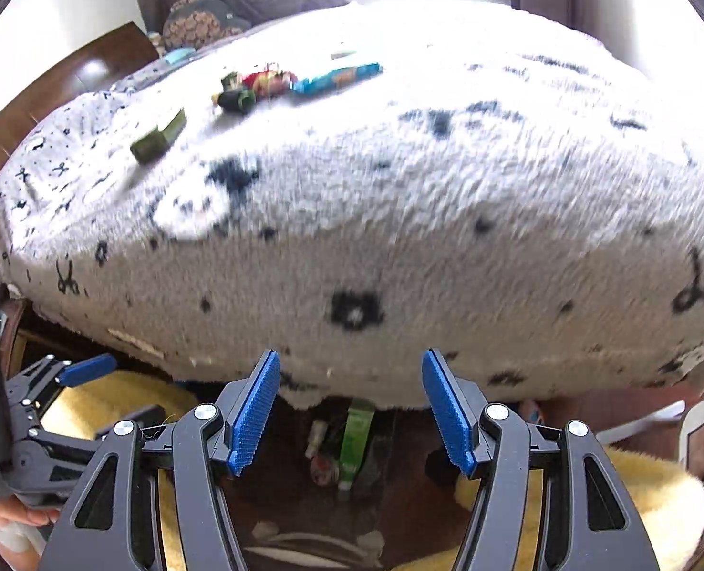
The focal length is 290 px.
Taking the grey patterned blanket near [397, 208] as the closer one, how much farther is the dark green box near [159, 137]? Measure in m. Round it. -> 0.09 m
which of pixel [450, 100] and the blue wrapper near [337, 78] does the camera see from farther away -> The blue wrapper near [337, 78]
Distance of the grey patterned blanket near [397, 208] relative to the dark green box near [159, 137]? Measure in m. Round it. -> 0.27 m
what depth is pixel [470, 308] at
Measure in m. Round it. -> 0.14 m
